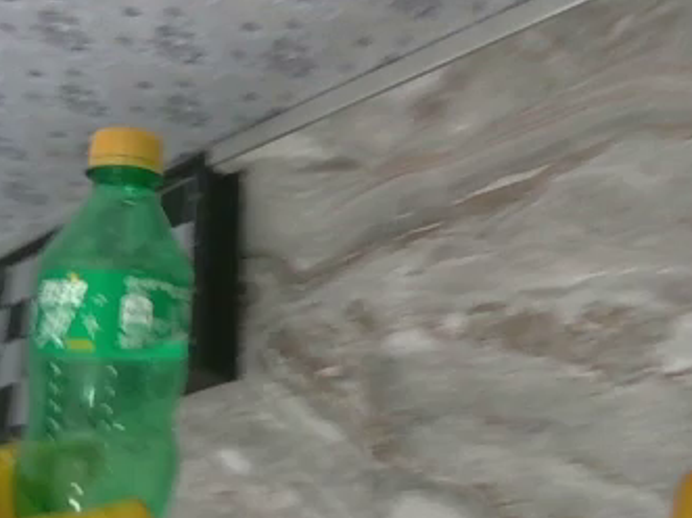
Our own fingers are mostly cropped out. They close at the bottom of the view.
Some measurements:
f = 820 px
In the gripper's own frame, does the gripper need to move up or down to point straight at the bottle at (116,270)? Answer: down
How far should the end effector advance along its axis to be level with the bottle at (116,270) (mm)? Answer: 198 mm
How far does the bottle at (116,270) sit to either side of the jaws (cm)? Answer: left by 7.8 cm
